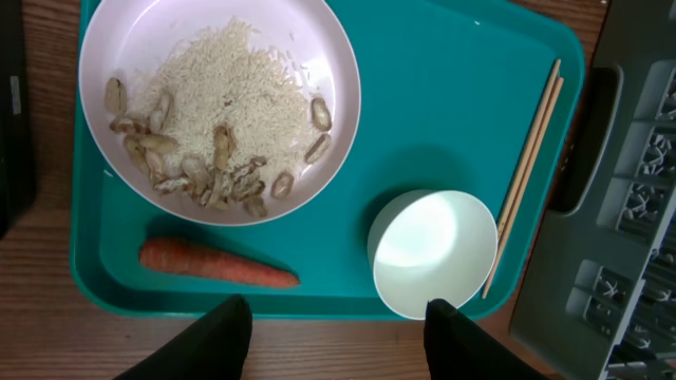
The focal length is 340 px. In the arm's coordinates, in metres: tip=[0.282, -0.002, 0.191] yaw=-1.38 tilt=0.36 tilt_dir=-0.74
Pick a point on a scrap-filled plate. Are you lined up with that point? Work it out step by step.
Scrap-filled plate: pixel (142, 31)
Going straight down, the gripper lands at: (268, 177)
Error right in the image ≈ -0.079 m
Error up in the image ≈ 0.103 m
Image right, in the arm's axes = (cos(yaw), sin(yaw)) = (cos(-1.38), sin(-1.38)) = (0.190, -0.982)
Image up, in the arm's axes = (-sin(yaw), cos(yaw)) = (0.982, 0.190)
Move = error right × image right + error up × image up = -0.079 × (0.190, -0.982) + 0.103 × (0.982, 0.190) = (0.086, 0.097) m
Target = tip + move = (0.282, -0.002) + (0.086, 0.097) = (0.368, 0.095) m
Distance to move = √(0.086² + 0.097²) = 0.130 m
Lined up (within 0.02 m)? 0.130 ≥ 0.02, so no
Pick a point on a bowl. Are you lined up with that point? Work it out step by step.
Bowl: pixel (433, 233)
Going straight down, the gripper lands at: (268, 177)
Error right in the image ≈ 0.156 m
Error up in the image ≈ -0.065 m
Image right, in the arm's axes = (cos(yaw), sin(yaw)) = (cos(-1.38), sin(-1.38)) = (0.190, -0.982)
Image up, in the arm's axes = (-sin(yaw), cos(yaw)) = (0.982, 0.190)
Move = error right × image right + error up × image up = 0.156 × (0.190, -0.982) + (-0.065) × (0.982, 0.190) = (-0.034, -0.166) m
Target = tip + move = (0.282, -0.002) + (-0.034, -0.166) = (0.248, -0.168) m
Distance to move = √((-0.034)² + (-0.166)²) = 0.169 m
Lined up (within 0.02 m)? 0.169 ≥ 0.02, so no
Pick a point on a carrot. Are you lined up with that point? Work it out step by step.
Carrot: pixel (170, 254)
Going straight down, the gripper lands at: (268, 177)
Error right in the image ≈ -0.074 m
Error up in the image ≈ -0.050 m
Image right, in the arm's axes = (cos(yaw), sin(yaw)) = (cos(-1.38), sin(-1.38)) = (0.190, -0.982)
Image up, in the arm's axes = (-sin(yaw), cos(yaw)) = (0.982, 0.190)
Move = error right × image right + error up × image up = -0.074 × (0.190, -0.982) + (-0.050) × (0.982, 0.190) = (-0.063, 0.063) m
Target = tip + move = (0.282, -0.002) + (-0.063, 0.063) = (0.219, 0.061) m
Distance to move = √((-0.063)² + 0.063²) = 0.089 m
Lined up (within 0.02 m)? 0.089 ≥ 0.02, so no
